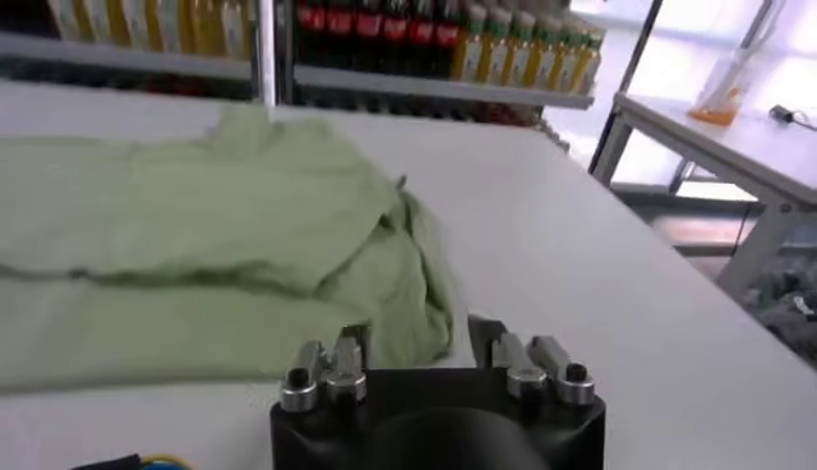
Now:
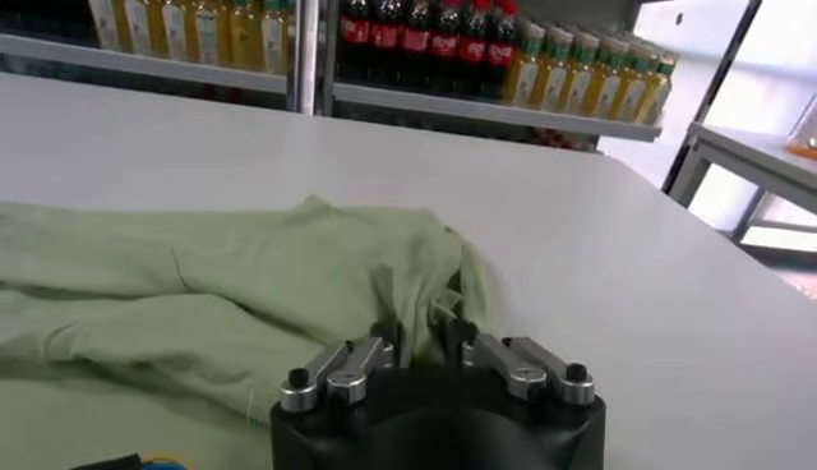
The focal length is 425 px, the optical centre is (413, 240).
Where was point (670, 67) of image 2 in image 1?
[599, 41]
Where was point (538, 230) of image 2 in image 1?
[470, 194]
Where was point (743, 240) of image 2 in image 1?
[678, 193]
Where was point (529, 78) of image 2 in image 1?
[474, 56]
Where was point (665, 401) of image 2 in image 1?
[544, 299]
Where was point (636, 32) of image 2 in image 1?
[570, 7]
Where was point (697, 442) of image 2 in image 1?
[559, 319]
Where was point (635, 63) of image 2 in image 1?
[568, 38]
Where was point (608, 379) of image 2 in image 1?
[508, 288]
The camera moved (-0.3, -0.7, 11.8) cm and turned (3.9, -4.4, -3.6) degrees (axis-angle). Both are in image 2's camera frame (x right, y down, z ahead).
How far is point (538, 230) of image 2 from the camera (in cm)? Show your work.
Same point in image 1: (470, 194)
Lens distortion: small
Corrected for the turn = (470, 194) rotated by (-3.9, 4.4, 3.6) degrees = (505, 227)
Disparity in x = 505 - 538 = -33 px
Pixels from centre = 505 - 413 = 92 px
Depth = (focal length * move right - pixels from centre * move ahead) / disparity = (425 * (-0.3) - 92 * 11.8) / (-33) = (-127.5 - 1085.6) / (-33) = -1213.1 / (-33) = 36.8 cm
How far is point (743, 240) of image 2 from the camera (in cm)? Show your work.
Same point in image 1: (678, 193)
Lens distortion: small
Corrected for the turn = (678, 193) rotated by (-3.9, 4.4, 3.6) degrees = (726, 239)
Disparity in x = 726 - 743 = -17 px
Pixels from centre = 726 - 413 = 313 px
Depth = (focal length * move right - pixels from centre * move ahead) / disparity = (425 * (-0.3) - 313 * 11.8) / (-17) = (-127.5 - 3693.4) / (-17) = -3820.9 / (-17) = 224.8 cm
